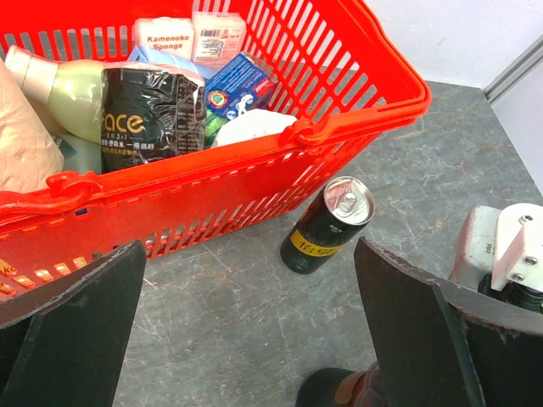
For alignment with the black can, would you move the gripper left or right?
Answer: right
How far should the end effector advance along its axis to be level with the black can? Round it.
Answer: about 0.13 metres
